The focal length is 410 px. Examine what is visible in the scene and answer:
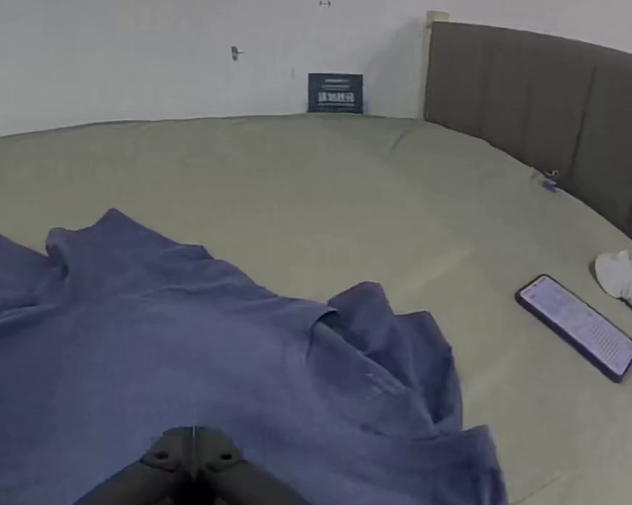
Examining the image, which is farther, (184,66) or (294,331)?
(184,66)

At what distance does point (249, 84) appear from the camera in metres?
1.148

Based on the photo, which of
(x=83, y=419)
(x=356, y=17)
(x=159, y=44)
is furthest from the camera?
(x=356, y=17)

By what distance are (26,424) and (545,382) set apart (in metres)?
0.443

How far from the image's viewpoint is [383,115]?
51.50 inches

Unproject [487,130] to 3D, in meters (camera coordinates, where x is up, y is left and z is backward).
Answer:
(0.283, -0.423, -0.935)

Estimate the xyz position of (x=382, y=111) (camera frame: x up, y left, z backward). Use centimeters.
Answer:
(44.9, -23.1, -130.1)

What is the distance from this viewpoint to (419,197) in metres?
0.662

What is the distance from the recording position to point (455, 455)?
237mm

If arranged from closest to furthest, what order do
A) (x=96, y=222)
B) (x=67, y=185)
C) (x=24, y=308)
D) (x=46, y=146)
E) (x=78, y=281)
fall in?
(x=24, y=308) < (x=78, y=281) < (x=96, y=222) < (x=67, y=185) < (x=46, y=146)

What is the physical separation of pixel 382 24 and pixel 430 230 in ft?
2.908

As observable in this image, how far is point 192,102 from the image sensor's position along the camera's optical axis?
1120mm

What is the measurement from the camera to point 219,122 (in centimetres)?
104.6

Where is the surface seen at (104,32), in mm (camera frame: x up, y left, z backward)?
(632, 553, -943)

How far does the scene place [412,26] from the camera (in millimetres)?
1183

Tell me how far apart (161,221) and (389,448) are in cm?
41.1

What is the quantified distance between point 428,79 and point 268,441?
119.5cm

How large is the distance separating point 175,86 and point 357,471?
1.131 metres

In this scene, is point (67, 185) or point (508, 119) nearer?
point (67, 185)

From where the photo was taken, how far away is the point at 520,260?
1.740 feet

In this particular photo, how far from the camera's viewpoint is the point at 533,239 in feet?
1.893

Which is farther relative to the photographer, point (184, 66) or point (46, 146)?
point (184, 66)

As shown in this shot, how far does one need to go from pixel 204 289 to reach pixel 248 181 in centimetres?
34.2
